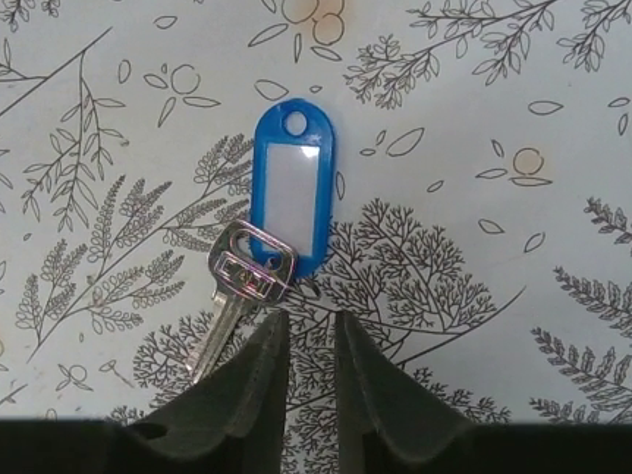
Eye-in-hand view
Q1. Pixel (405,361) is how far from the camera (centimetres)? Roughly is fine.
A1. Around 16 cm.

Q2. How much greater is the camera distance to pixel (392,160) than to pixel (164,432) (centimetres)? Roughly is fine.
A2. Around 8 cm.

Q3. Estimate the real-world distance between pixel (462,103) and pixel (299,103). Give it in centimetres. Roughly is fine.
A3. Around 4 cm.

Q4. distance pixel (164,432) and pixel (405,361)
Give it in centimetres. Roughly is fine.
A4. Around 10 cm.

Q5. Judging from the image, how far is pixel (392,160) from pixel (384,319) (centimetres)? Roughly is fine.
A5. Around 4 cm.

